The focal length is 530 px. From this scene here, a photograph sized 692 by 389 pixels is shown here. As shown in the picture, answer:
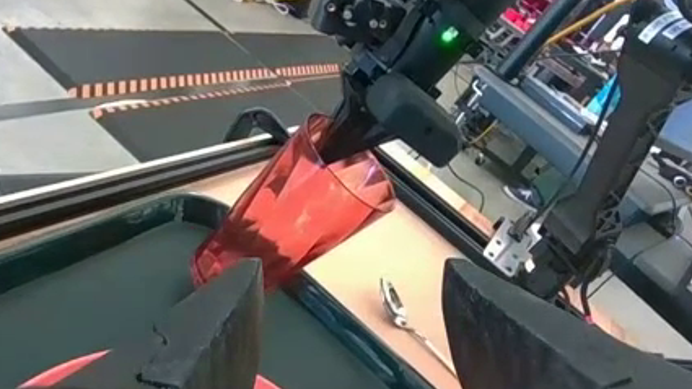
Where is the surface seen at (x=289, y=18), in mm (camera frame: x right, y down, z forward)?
(-439, -1333, 3959)

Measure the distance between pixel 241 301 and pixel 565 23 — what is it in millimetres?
1233

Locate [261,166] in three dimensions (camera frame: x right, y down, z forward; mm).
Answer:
(-112, -36, 683)

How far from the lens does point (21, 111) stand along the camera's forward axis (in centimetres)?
168.5

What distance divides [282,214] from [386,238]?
0.329 metres

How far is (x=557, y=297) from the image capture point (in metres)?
0.715

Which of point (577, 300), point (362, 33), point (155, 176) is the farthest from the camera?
point (577, 300)

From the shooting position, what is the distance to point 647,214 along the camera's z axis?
1.068 m

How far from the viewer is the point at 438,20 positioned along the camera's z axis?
1.187 feet

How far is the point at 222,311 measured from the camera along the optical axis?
0.078m

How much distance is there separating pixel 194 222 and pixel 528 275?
451 mm

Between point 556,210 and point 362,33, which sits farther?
point 556,210

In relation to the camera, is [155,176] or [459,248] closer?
[155,176]

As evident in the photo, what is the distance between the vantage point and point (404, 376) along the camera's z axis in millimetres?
478

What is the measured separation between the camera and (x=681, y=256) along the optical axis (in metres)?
1.067

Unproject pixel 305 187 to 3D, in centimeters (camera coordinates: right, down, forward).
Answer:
(-3.0, -0.5, 38.0)

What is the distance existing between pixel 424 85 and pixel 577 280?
1.404 ft

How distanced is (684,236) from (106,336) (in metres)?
1.199

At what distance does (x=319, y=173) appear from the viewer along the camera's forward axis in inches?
14.63

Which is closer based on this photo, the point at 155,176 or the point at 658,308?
the point at 155,176

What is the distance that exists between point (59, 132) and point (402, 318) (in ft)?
5.138

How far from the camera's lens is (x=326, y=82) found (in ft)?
10.833

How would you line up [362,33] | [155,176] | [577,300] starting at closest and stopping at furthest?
[362,33] < [155,176] < [577,300]
